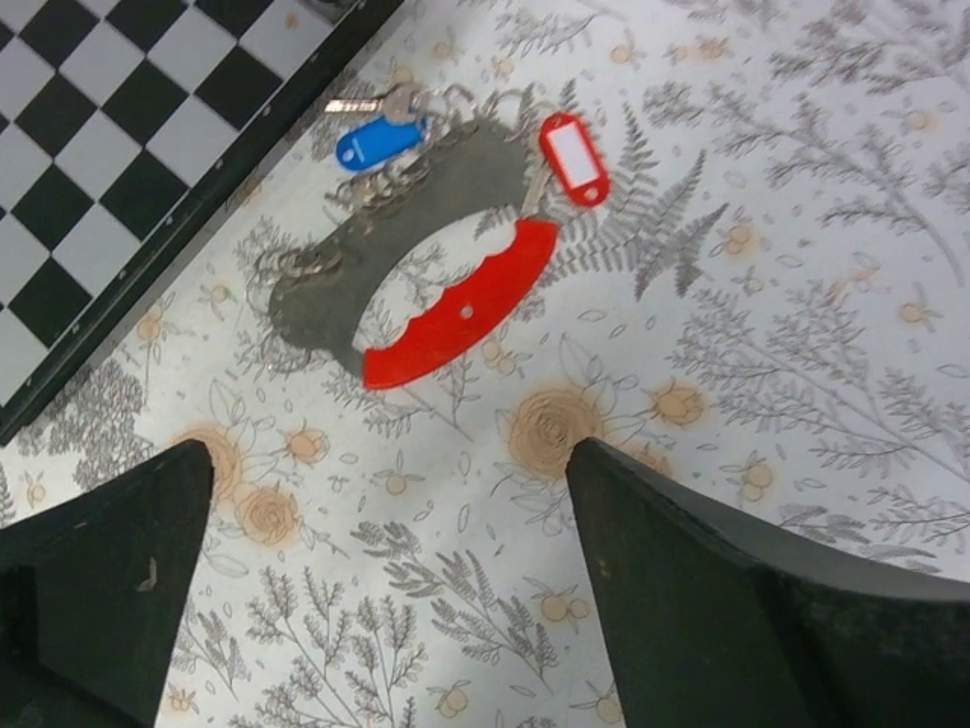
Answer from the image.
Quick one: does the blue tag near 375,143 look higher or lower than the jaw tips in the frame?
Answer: Higher.
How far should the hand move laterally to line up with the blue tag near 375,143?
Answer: Left: 0.3 inches.
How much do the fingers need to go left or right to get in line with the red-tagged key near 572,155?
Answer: Right: 3.4 inches.
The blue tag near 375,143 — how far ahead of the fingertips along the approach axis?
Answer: 8.6 inches.
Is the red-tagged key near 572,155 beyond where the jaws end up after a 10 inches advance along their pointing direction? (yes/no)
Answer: No.
